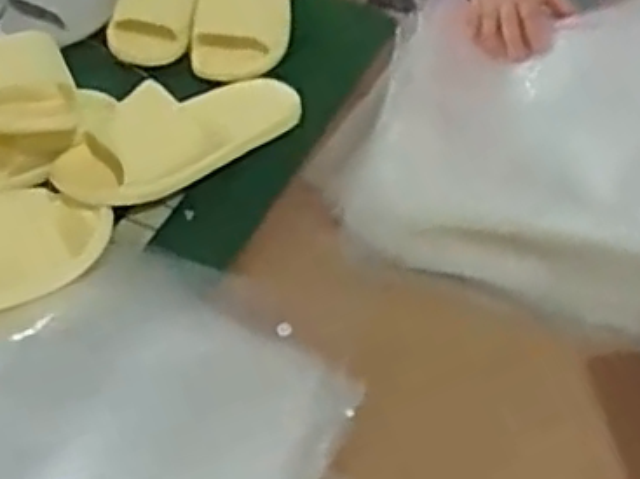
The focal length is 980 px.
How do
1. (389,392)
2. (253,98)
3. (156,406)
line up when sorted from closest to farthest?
(156,406) → (389,392) → (253,98)

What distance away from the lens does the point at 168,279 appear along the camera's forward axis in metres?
0.85

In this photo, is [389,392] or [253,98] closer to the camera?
[389,392]

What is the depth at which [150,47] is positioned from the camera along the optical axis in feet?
3.46

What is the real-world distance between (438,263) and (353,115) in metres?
0.18

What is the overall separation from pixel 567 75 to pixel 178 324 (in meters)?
0.47

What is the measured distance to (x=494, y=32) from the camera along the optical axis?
3.576 feet

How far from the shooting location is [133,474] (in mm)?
750

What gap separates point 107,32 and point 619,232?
22.64 inches

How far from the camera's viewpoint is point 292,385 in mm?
790

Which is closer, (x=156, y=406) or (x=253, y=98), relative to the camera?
(x=156, y=406)

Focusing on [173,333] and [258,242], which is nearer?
[173,333]

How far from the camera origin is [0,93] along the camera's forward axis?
881 millimetres

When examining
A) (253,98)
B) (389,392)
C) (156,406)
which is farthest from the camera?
(253,98)

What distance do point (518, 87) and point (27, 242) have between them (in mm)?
497

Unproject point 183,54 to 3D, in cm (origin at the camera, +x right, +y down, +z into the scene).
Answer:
(-14.6, -19.8, 103.9)

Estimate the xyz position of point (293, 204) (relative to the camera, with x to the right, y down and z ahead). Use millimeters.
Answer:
(-25, -33, 917)

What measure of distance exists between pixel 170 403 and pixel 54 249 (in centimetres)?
17.7

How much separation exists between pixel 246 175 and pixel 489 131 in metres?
0.23

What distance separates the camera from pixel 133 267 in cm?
85.8

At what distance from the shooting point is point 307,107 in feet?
3.30

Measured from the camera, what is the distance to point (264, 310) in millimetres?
867

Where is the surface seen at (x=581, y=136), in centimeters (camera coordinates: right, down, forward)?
(23.8, -9.4, 92.1)
